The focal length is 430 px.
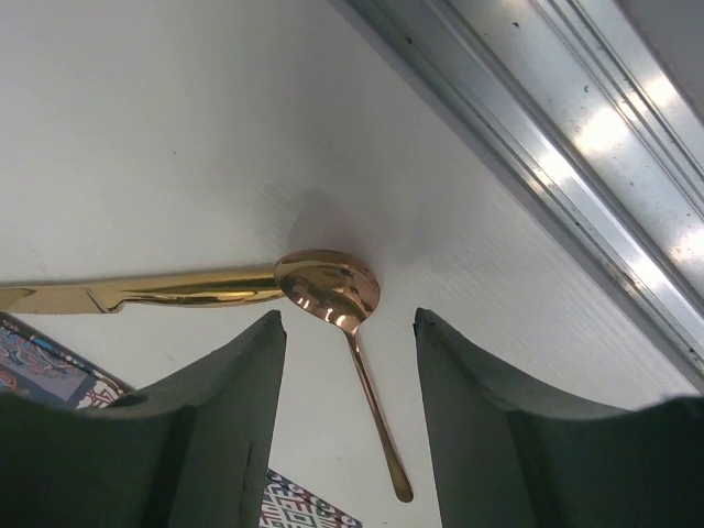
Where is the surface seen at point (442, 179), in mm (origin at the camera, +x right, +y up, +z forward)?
(31, 31, 148)

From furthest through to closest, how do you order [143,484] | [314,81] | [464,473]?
[314,81] → [464,473] → [143,484]

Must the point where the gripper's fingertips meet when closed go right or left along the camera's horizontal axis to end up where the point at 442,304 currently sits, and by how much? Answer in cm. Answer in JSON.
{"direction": "right", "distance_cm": 3.9}

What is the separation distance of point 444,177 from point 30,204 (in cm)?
18.1

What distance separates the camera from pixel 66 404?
0.287 m

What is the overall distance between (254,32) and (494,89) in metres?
0.082

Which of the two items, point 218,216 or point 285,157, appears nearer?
point 285,157

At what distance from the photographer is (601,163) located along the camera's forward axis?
15.6 centimetres

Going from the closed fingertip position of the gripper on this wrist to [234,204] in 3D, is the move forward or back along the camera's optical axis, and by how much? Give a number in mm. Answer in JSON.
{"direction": "forward", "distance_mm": 20}

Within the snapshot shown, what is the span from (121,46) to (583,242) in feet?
0.596

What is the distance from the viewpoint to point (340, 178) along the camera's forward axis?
15.5cm

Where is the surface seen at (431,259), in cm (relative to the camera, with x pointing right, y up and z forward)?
(3.1, 0.4, 16.8)

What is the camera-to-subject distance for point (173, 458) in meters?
0.057

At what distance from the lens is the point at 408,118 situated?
138 mm

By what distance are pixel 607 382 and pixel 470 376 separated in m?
0.137

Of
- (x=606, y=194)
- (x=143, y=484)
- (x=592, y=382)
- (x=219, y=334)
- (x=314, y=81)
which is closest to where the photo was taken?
(x=143, y=484)

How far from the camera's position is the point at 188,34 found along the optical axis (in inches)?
5.32

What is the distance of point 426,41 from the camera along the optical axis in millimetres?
141

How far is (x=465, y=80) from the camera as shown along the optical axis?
14.6cm

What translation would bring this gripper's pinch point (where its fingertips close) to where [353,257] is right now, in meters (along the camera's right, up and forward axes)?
(0.002, 0.022, 0.024)

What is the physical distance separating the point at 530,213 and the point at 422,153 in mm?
44

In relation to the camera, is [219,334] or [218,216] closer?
[218,216]

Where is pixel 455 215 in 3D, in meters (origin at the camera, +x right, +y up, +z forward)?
(0.037, 0.020, 0.155)

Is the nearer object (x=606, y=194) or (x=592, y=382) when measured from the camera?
(x=606, y=194)

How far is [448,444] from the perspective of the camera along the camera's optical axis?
0.099 m

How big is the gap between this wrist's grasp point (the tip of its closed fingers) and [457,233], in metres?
0.051

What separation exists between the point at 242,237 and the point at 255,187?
0.98 inches
